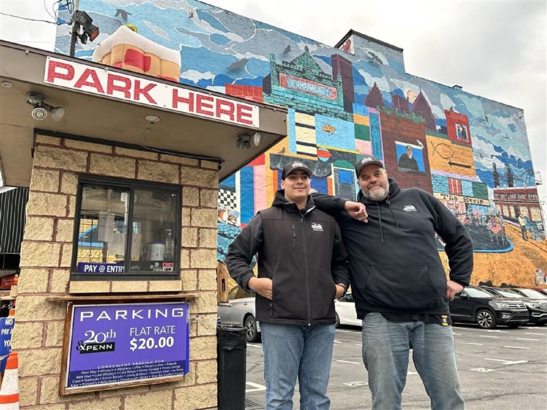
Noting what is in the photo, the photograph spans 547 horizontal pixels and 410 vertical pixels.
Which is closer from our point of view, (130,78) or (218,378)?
(130,78)

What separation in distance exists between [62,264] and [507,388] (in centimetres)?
592

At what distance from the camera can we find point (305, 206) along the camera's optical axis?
3018 mm

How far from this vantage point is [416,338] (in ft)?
8.68

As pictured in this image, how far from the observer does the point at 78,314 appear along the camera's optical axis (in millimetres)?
3867

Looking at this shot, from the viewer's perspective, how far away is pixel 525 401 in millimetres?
4879

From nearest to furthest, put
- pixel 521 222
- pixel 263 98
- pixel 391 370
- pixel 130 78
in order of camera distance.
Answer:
pixel 391 370 < pixel 130 78 < pixel 263 98 < pixel 521 222

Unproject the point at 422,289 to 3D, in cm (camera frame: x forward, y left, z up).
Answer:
(260, -97, -55)

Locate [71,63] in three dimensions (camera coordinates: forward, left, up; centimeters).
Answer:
(339, 171, 120)

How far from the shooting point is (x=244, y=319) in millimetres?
10875

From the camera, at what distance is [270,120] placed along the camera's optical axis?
14.2ft

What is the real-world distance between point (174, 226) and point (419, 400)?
145 inches

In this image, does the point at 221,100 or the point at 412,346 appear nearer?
the point at 412,346

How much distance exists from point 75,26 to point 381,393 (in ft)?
22.9

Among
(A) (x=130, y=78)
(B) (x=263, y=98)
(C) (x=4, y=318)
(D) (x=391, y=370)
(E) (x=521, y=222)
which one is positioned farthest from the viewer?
(E) (x=521, y=222)

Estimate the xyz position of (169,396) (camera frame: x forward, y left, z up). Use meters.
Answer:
(4.24, 1.11, -2.04)

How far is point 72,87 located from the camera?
3.35 metres

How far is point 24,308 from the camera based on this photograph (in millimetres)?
3727

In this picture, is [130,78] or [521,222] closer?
[130,78]

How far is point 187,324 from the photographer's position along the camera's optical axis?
4.43 m

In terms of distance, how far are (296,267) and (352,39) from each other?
22692mm

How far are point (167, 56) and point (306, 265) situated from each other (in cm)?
292

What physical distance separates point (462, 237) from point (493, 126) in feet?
97.7
